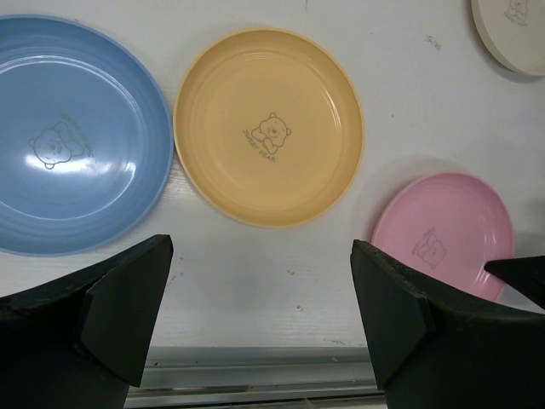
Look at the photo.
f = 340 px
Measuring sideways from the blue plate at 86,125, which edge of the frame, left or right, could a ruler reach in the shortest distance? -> Left
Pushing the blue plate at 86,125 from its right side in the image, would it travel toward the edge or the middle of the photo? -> The edge
